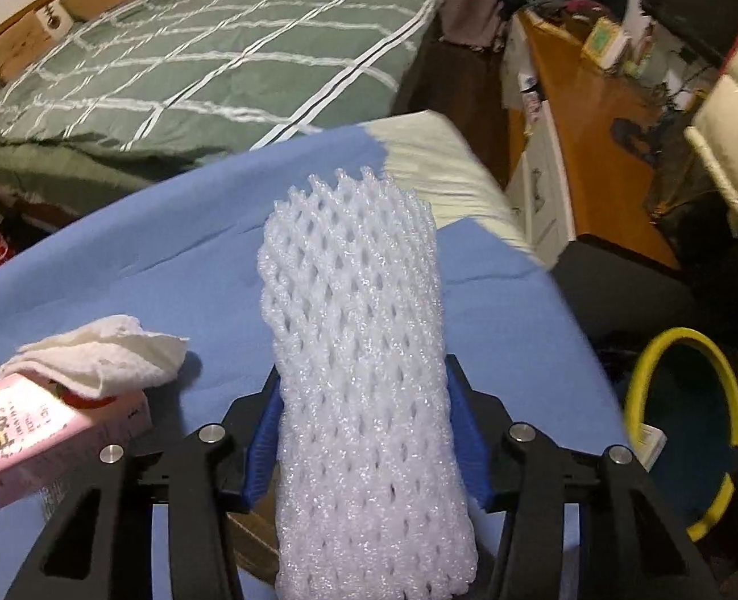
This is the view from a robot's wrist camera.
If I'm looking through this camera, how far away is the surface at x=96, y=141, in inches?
22.9 in
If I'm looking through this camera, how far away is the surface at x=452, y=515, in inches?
2.9 in
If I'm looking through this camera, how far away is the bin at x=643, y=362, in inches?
10.1 in
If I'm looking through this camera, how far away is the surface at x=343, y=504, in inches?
3.0 in
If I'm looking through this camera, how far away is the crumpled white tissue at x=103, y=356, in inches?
4.9 in
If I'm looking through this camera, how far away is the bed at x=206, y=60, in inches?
29.1 in
